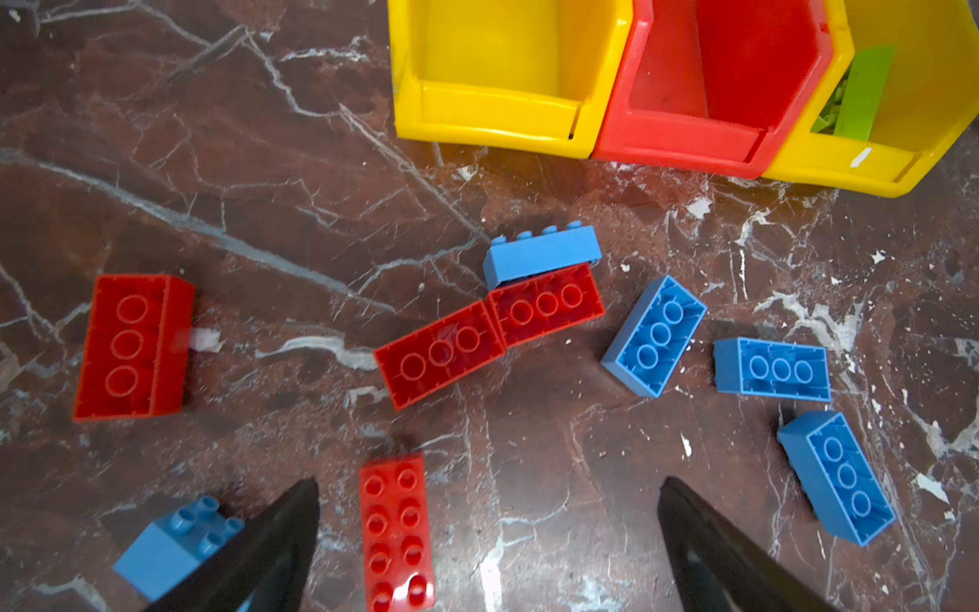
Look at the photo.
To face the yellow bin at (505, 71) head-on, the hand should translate 16 millimetres right and 117 millimetres up.
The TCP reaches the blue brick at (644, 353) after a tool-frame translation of 97 millimetres right, 31 millimetres down and 112 millimetres forward.
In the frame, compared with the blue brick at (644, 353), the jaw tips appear lower.
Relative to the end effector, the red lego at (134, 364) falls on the left.
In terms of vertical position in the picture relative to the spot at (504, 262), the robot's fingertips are further down.
